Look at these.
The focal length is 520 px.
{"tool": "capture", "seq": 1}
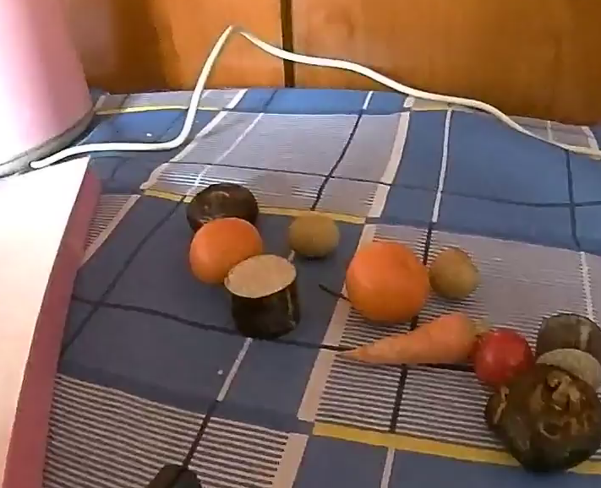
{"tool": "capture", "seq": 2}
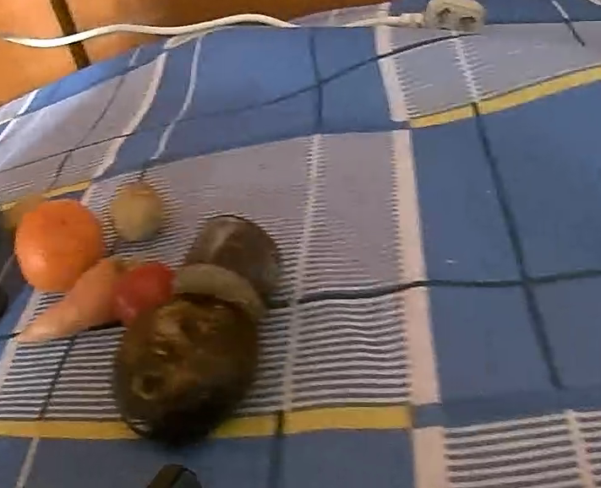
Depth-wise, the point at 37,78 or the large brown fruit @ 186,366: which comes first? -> It's the large brown fruit @ 186,366.
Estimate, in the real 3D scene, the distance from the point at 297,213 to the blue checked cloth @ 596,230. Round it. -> approx 12 centimetres
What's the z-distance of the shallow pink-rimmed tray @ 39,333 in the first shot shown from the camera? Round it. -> 22 centimetres, roughly.
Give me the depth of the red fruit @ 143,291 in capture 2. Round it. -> 17 centimetres from the camera.
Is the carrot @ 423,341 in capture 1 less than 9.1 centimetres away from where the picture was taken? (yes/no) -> no
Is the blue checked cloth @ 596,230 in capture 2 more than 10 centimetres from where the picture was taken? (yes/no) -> yes
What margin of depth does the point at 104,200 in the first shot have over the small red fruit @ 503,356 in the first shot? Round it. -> My estimate is 16 centimetres.
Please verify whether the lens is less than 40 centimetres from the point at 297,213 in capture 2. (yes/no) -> yes
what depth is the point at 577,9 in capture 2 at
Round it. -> Estimated at 32 centimetres.
